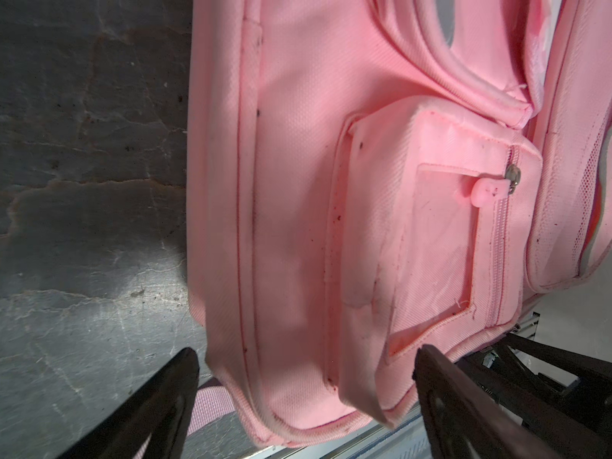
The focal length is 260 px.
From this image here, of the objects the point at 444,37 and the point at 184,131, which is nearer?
the point at 444,37

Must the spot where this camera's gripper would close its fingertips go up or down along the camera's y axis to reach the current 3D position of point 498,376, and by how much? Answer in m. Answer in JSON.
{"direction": "down", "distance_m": 0.053}

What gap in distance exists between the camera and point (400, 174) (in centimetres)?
7.8

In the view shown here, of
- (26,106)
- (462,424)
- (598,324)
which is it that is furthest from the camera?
(598,324)

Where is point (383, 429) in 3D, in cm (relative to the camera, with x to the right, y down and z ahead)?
(9.1, 22.0, 31.1)

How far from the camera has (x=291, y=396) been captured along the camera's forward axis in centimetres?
9.6

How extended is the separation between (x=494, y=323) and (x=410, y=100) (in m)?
0.144

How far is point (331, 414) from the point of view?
108 mm

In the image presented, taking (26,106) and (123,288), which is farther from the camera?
(123,288)

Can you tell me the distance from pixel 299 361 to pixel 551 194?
0.633 ft

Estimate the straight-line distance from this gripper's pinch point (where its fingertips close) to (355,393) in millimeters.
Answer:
19

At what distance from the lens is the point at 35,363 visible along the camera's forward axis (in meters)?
0.122

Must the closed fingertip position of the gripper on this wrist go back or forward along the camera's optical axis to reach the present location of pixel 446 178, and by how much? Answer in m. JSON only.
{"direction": "forward", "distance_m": 0.020}

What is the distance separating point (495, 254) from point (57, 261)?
224 millimetres

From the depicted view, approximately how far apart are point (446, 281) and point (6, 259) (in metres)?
0.200

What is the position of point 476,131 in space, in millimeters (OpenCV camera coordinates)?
(75, -40, 110)

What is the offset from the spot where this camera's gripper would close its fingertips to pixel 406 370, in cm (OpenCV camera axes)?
(4.1, 0.7, 1.0)

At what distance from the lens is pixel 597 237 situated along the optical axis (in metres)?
0.209

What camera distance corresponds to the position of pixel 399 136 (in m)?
0.078

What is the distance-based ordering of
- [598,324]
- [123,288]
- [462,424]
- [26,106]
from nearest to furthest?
1. [462,424]
2. [26,106]
3. [123,288]
4. [598,324]

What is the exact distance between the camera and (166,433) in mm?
82

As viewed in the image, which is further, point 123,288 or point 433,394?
point 123,288

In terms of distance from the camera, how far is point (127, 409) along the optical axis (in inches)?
2.65

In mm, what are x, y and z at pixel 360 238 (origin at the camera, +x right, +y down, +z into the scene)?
(18, 2, 83)

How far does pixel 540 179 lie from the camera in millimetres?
164

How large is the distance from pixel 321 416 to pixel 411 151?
10.0cm

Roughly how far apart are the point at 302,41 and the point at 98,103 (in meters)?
0.100
